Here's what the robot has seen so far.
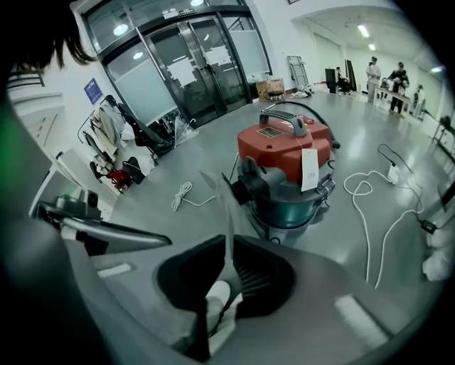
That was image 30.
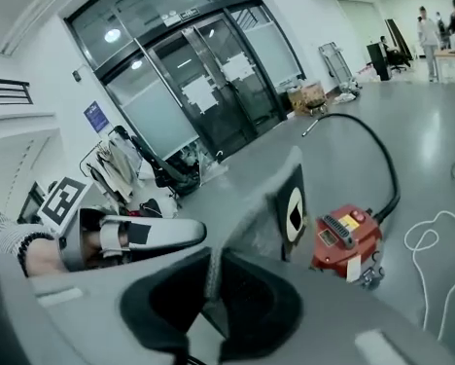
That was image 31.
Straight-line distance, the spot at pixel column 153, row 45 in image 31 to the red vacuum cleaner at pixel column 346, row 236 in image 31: 10.6 ft.
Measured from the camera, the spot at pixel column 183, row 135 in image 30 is 6.4 ft away.
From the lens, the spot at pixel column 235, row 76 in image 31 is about 7.6 ft away.
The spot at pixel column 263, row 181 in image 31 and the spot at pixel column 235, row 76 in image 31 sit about 6.7 ft from each other.
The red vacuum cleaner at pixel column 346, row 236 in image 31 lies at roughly 1.2 ft from the camera.
